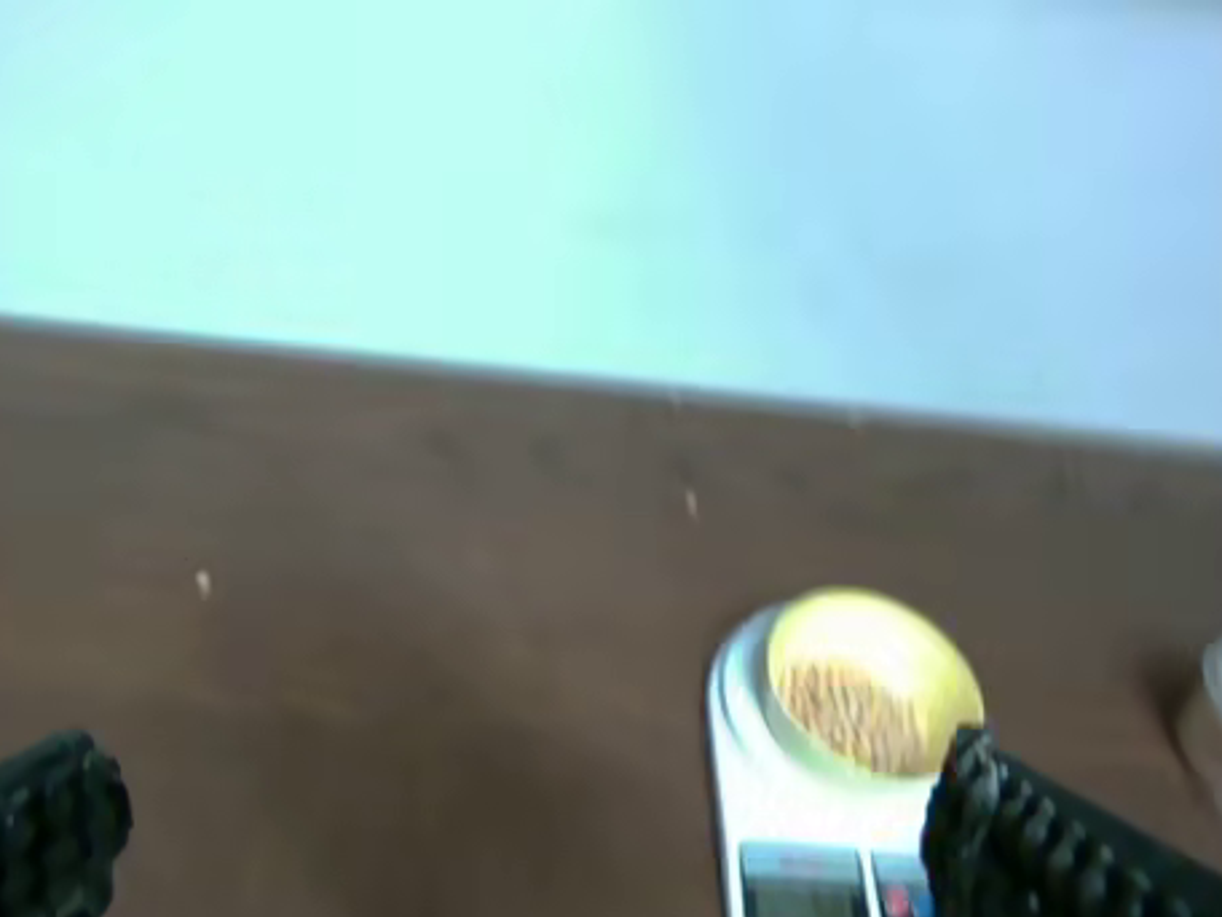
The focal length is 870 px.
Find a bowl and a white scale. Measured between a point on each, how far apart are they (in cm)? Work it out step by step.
Bowl: pixel (840, 626), depth ≈ 51.9 cm
White scale: pixel (829, 902), depth ≈ 44.8 cm
Offset across the image ≈ 13.5 cm
Depth offset = 51.9 - 44.8 = 7.1 cm
Distance = √(offset across the image² + depth offset²) = √(13.5² + 7.1²) = 15.3 cm
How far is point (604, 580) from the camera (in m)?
0.612
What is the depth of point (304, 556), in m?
0.593
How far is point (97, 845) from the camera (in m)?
0.094
